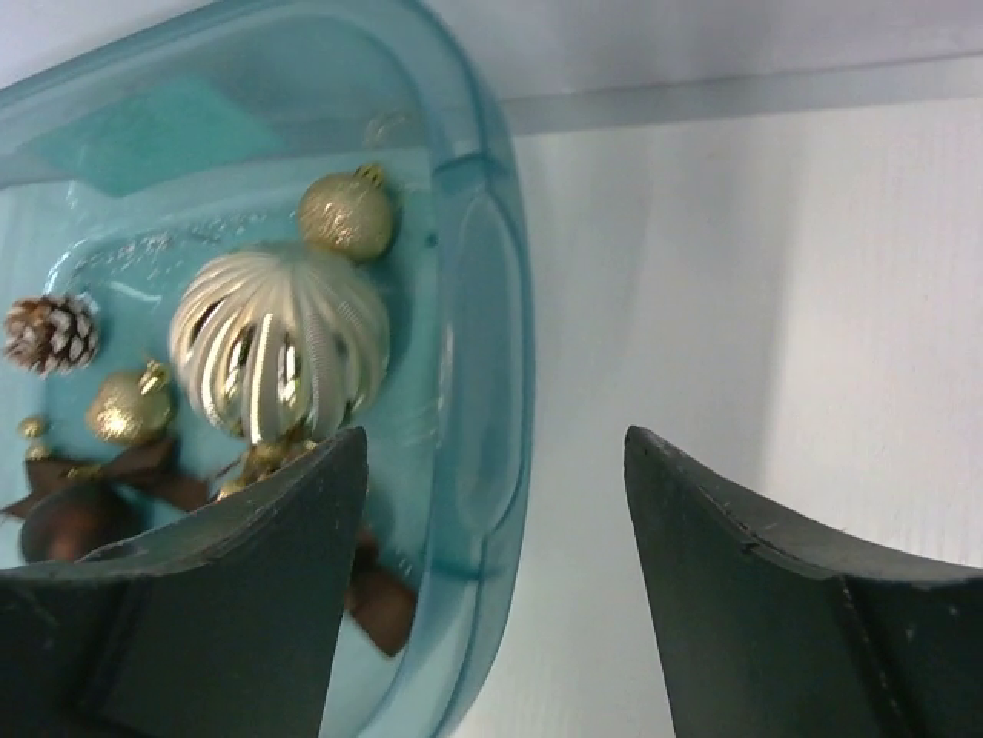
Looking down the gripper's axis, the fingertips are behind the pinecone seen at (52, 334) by 13 cm.
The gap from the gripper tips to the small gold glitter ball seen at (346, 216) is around 13 cm.
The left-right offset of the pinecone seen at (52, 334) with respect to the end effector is 23 cm to the left.
